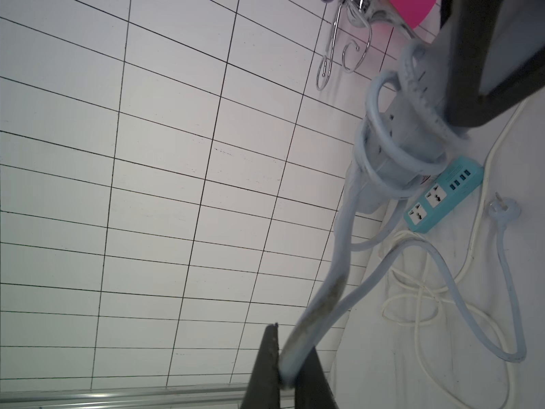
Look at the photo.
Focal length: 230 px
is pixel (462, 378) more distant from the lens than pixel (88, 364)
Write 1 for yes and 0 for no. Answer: 0
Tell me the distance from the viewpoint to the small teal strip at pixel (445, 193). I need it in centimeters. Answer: 40.1cm
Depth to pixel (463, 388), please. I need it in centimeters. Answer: 34.7cm
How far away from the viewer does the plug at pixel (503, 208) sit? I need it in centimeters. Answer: 33.6cm
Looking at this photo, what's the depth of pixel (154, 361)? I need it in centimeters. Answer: 54.7cm
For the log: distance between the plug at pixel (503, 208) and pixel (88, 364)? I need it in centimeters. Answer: 83.3cm
